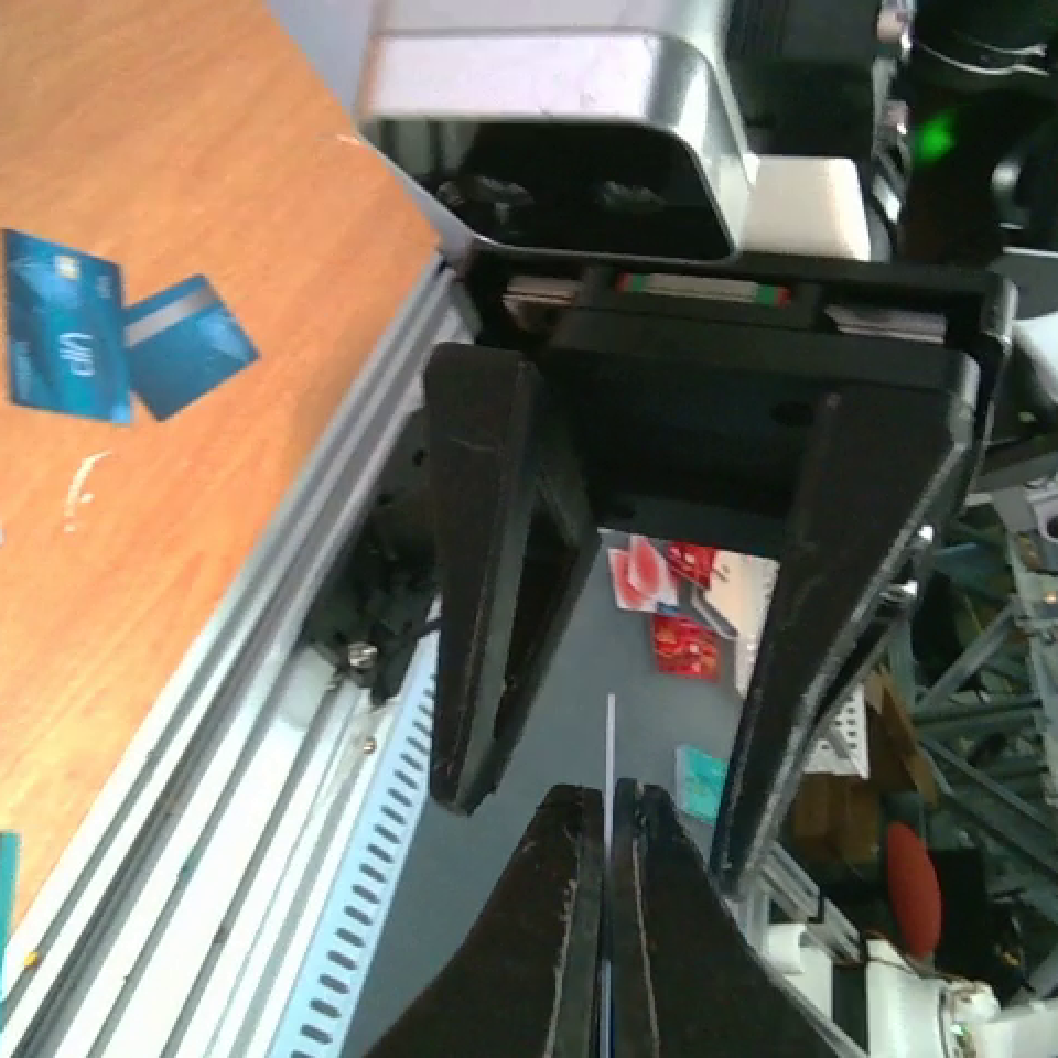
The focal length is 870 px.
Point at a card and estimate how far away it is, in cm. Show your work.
Position in the image: (60, 292)
Edge pixels: (6, 329), (123, 323)
Apparent size = sqrt((123 - 6)^2 + (329 - 323)^2) = 117 px
Physical size: about 5.1 cm
Distance from the camera = focal length * physical size / apparent size = 870 * 5.1 / 117 = 37.9 cm
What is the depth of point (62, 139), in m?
0.42
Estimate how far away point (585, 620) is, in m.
0.69
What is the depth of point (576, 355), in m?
0.15
